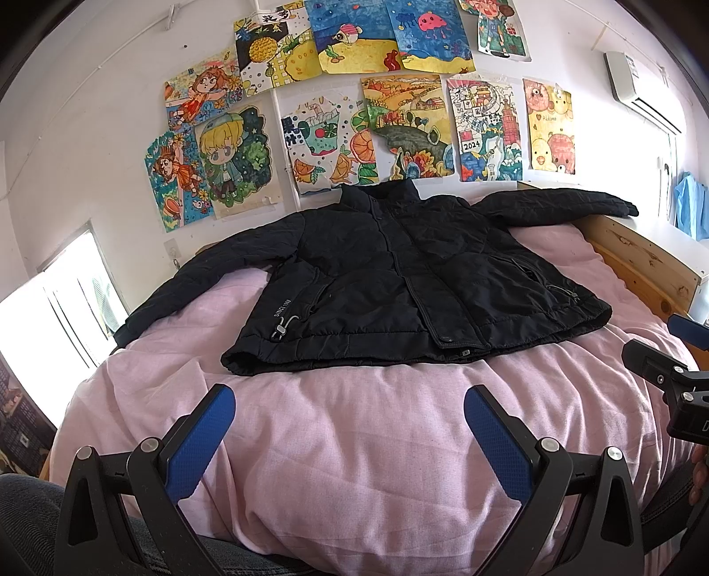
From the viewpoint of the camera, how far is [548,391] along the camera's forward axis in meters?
0.207

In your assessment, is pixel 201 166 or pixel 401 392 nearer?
pixel 401 392

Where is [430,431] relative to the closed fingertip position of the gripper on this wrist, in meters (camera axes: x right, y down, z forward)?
(0.065, 0.068, 0.074)

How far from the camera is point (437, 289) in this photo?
15.20 inches

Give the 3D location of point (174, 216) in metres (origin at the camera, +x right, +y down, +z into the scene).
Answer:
(-0.648, -0.330, 0.799)

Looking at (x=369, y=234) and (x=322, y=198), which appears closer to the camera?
(x=369, y=234)

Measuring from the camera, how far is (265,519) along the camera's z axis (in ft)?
0.479

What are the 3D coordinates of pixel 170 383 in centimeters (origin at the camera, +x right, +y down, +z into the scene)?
(-23.4, 9.7, 28.4)

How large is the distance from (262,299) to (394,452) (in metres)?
0.323

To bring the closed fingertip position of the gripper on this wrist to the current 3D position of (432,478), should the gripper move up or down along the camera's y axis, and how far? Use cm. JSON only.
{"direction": "down", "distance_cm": 8.7}

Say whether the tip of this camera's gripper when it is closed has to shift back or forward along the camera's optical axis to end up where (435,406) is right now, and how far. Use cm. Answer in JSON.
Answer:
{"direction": "forward", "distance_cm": 9.6}

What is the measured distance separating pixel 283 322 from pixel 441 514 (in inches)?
11.42

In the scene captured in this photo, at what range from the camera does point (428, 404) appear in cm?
23.0

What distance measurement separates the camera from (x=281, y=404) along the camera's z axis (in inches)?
9.78

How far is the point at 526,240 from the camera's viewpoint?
1.601 ft

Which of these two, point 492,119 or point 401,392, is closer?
point 401,392

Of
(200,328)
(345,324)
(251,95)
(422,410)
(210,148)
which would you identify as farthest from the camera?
(210,148)

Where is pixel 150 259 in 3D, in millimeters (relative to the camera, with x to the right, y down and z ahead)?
(-822, -196, 875)

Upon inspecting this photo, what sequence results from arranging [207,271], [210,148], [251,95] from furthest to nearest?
[210,148], [251,95], [207,271]

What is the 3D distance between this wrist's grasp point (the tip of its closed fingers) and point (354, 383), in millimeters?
141

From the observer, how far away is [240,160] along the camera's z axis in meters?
0.726

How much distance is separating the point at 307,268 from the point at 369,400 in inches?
13.07

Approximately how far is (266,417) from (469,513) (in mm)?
192

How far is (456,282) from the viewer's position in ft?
1.252

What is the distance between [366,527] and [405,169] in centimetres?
87.7

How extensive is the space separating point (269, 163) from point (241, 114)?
0.203m

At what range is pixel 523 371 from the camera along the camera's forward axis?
239 millimetres
